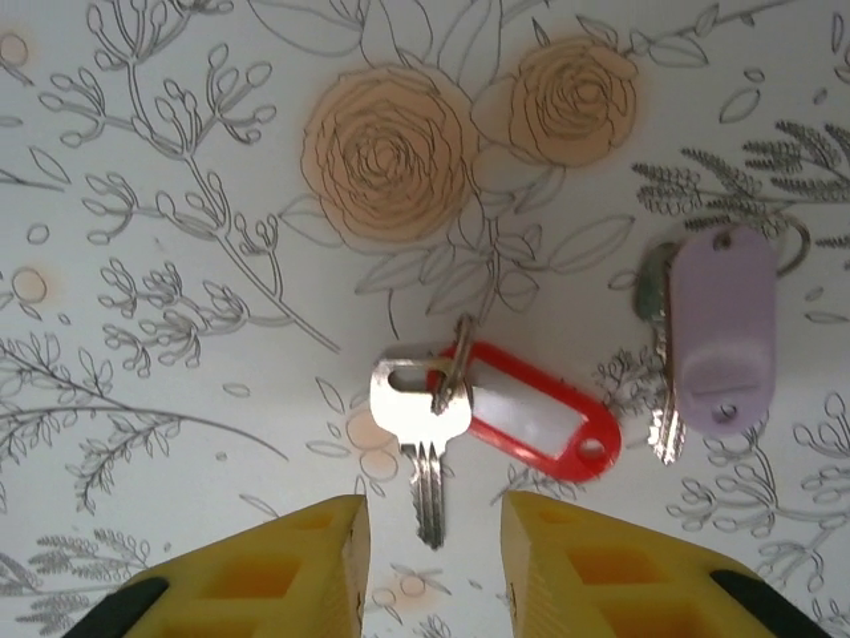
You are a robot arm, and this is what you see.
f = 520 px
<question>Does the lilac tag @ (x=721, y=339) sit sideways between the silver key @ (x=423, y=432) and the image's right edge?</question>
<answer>yes</answer>
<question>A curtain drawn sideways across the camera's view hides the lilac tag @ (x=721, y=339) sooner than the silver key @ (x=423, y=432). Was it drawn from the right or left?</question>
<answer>right</answer>
